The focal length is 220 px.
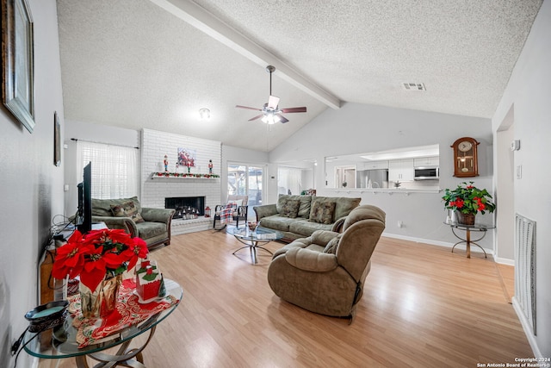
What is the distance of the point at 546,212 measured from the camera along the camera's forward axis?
1.39m

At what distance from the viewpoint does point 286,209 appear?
486 cm

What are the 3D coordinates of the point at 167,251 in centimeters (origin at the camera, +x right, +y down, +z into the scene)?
(-191, 119, 394)

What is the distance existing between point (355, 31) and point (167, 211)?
13.6 feet

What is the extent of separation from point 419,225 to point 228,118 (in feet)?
15.7

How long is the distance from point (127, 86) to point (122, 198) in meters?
2.12

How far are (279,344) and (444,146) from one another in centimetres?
454

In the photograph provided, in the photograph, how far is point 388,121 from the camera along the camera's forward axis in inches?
193

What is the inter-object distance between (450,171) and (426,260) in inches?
73.5

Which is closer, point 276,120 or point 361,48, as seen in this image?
point 361,48

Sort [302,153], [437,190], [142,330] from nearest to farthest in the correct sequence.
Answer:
1. [142,330]
2. [437,190]
3. [302,153]

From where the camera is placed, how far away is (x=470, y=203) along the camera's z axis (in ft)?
11.4

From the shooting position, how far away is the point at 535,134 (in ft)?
5.17

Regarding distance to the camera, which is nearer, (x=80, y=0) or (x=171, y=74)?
(x=80, y=0)

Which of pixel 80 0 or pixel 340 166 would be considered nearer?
pixel 80 0

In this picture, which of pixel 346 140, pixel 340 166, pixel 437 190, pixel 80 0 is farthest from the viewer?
pixel 340 166

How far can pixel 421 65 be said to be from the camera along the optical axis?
253 centimetres

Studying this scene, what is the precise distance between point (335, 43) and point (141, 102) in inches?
143

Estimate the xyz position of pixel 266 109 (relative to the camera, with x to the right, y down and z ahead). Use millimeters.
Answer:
(-151, -1250, 3717)

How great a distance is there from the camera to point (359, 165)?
7699mm

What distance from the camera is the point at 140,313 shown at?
1.08 metres

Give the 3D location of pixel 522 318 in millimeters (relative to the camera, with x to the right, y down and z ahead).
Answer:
(2140, 1165, 1932)

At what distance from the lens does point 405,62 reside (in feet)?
8.41
